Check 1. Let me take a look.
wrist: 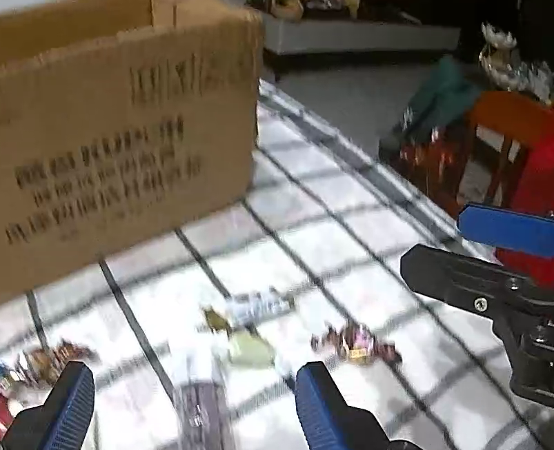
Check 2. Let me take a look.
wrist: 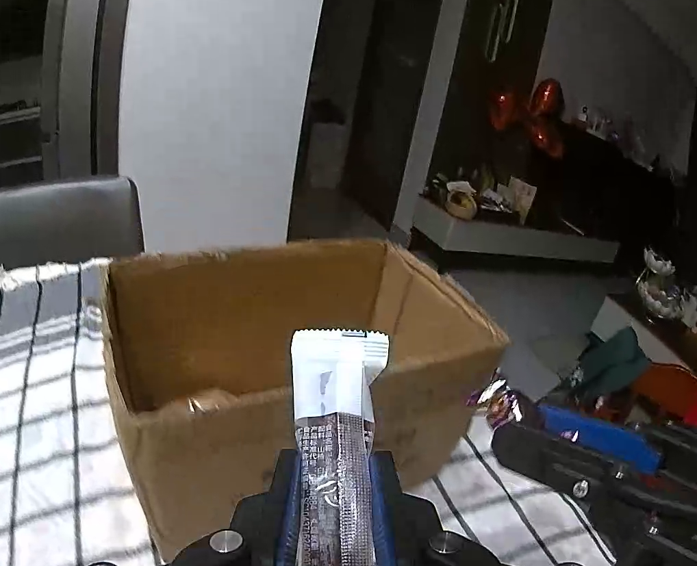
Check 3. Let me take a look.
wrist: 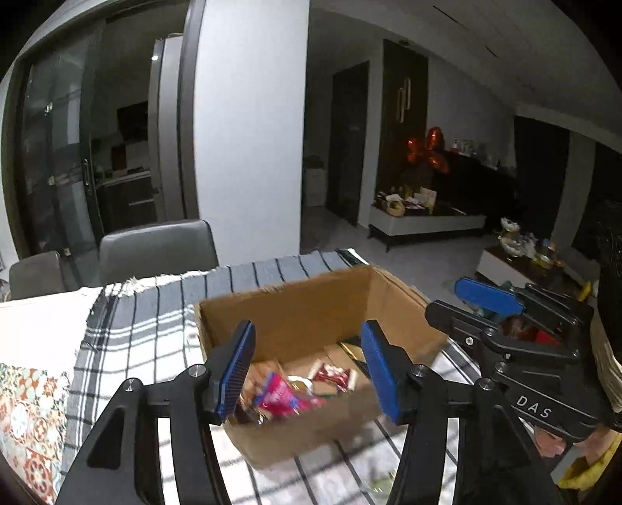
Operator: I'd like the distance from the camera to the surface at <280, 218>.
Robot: 1408 millimetres.
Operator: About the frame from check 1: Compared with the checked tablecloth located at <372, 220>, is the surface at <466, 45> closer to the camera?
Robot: No.
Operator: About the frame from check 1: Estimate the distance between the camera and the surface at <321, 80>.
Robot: 2496 millimetres.
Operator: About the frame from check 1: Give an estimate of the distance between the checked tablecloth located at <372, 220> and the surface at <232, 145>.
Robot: 136 millimetres.
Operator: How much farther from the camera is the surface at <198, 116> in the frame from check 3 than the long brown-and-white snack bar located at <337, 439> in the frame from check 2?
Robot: 839 millimetres.
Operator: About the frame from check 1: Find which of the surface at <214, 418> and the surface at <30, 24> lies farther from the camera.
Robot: The surface at <30, 24>.
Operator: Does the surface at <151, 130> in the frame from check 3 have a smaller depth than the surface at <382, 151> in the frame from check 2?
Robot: Yes.
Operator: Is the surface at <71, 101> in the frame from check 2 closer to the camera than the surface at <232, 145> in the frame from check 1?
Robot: No.
